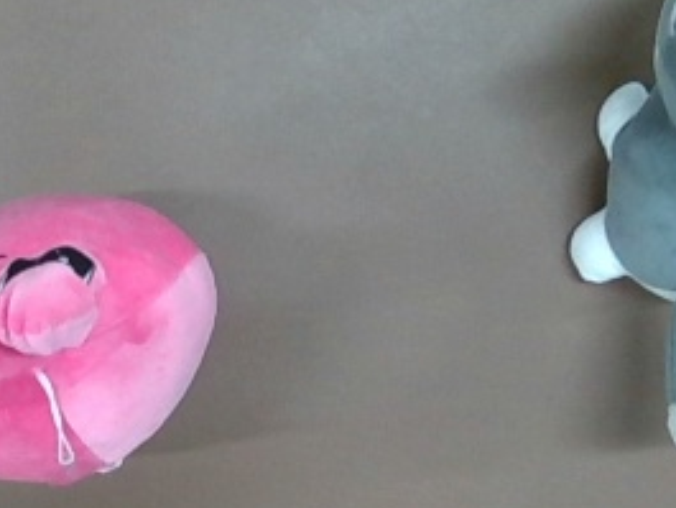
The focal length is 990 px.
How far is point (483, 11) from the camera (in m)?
0.551
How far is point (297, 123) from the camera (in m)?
0.568
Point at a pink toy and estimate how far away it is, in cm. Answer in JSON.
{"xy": [36, 340], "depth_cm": 41.1}
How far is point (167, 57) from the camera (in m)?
0.561
